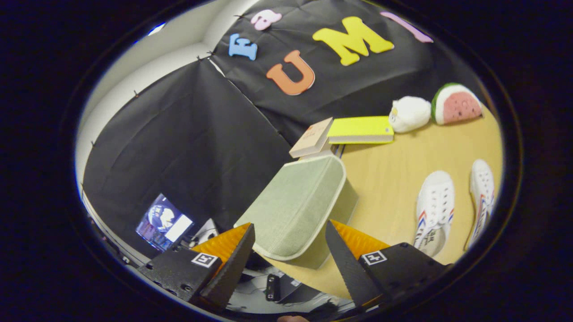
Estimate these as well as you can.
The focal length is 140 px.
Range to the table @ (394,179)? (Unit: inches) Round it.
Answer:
12 in
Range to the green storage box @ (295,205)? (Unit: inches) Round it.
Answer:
10 in
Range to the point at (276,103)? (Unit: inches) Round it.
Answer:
37 in
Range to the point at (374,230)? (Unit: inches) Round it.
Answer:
9 in
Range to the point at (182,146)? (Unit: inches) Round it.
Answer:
31 in
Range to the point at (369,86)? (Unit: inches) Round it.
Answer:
21 in
